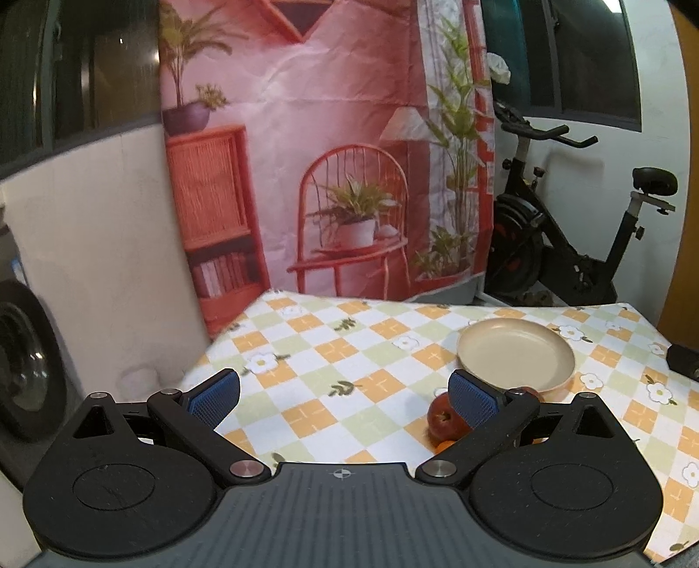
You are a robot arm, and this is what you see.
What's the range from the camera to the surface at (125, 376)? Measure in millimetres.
1104 millimetres
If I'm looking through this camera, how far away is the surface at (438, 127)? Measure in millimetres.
1055 millimetres
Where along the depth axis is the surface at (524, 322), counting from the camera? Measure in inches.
20.2 inches
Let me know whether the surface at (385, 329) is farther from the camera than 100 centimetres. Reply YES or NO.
NO
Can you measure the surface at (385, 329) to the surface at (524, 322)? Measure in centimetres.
25.4 centimetres
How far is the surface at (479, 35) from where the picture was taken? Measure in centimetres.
97.5 centimetres
